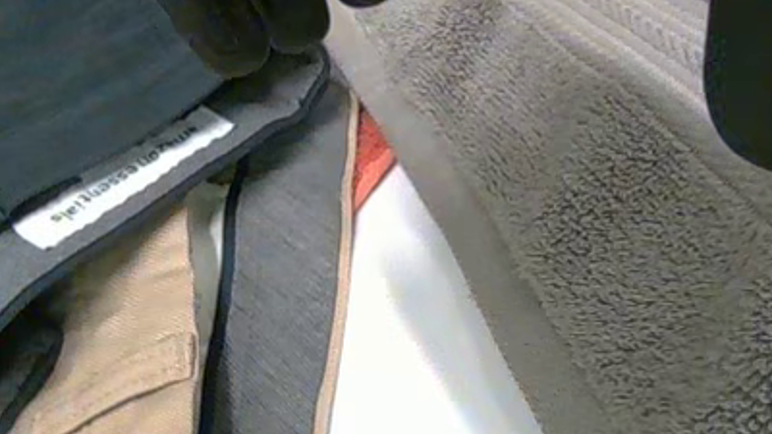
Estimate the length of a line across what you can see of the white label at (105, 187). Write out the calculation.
True size ~ 7.1 cm
Edges: (26, 239), (217, 115)
Size in the image = sqrt((217 - 26)**2 + (239 - 115)**2) = 228 px
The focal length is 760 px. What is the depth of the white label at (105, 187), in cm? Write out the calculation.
Distance from the camera = focal length * true size / size in the image = 760 * 7.1 / 228 = 23.7 cm
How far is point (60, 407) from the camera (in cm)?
21.6
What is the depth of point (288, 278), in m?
0.25
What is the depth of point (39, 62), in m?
0.29
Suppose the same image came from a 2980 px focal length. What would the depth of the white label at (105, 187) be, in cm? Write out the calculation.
Distance from the camera = focal length * true size / size in the image = 2980 * 7.1 / 228 = 92.8 cm
